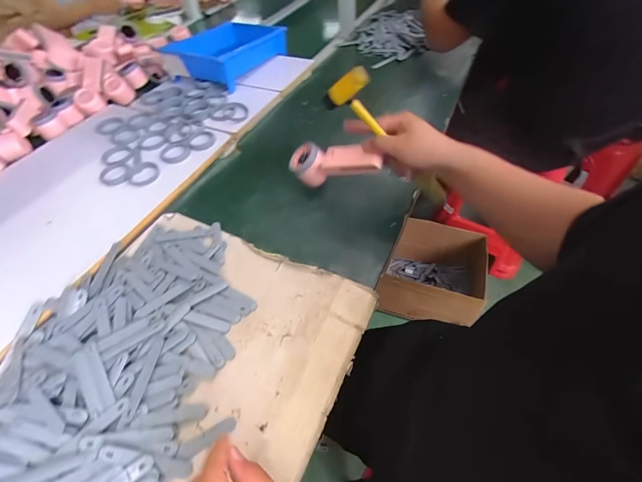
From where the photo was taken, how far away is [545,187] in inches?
17.17

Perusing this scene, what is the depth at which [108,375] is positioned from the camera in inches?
14.56

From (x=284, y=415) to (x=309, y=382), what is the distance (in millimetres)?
45

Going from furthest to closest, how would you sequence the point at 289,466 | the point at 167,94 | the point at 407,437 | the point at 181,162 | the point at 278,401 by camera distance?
the point at 167,94
the point at 181,162
the point at 407,437
the point at 278,401
the point at 289,466

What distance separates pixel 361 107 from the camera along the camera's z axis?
41.1 centimetres

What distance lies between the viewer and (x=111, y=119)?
2.427 ft

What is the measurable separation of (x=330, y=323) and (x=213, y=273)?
0.194 metres

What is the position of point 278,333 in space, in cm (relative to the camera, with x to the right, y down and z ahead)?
(-5.7, 12.4, 41.1)

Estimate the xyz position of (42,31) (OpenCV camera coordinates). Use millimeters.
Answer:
(-738, -556, 809)

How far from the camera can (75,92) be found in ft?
2.472

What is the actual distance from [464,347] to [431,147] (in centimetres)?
35.6

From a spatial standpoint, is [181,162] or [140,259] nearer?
[140,259]

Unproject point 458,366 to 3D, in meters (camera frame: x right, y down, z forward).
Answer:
(0.246, 0.225, 0.546)

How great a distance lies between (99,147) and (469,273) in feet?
4.011

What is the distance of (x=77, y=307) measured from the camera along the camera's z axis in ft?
1.387

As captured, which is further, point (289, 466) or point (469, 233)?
point (469, 233)

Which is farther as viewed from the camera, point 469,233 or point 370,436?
point 469,233

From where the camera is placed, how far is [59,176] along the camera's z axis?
0.622 metres

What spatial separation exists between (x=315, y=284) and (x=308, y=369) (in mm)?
120

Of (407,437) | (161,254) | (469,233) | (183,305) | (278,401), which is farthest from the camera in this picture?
(469,233)

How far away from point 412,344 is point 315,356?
252 millimetres

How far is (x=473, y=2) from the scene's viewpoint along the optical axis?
2.077 ft

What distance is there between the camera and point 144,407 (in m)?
0.352
